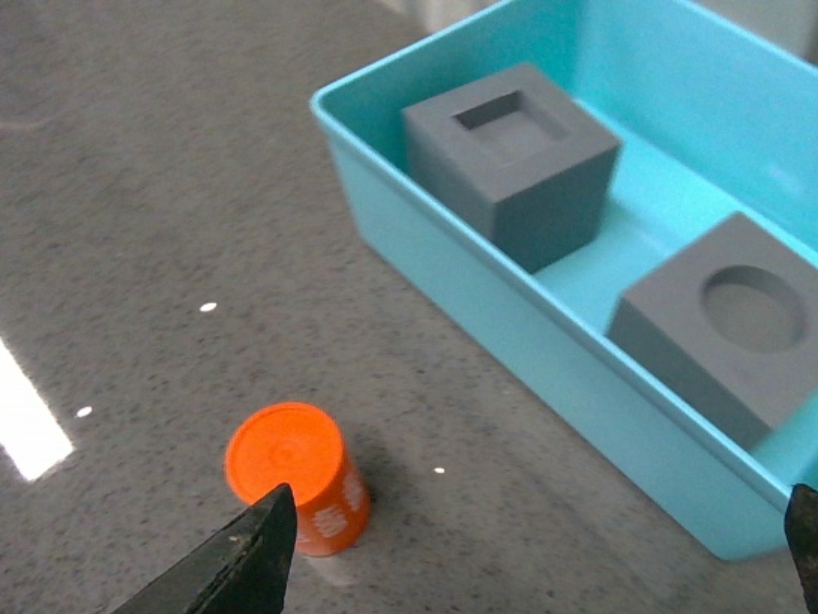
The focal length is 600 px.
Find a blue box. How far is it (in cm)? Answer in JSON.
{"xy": [728, 126], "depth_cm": 40.0}
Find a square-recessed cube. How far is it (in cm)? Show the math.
Position in the image: (502, 146)
Endpoints: (441, 94), (597, 229)
Apparent size = sqrt((597 - 441)**2 + (229 - 94)**2) = 206 px
True size ~ 12.6 cm
Depth = focal length * true size / apparent size = 600 * 12.6 / 206 = 36.7 cm
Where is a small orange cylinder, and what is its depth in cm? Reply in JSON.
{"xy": [291, 443], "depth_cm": 23.8}
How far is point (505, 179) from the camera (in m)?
0.312
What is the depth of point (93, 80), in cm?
48.0
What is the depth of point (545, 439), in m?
0.329
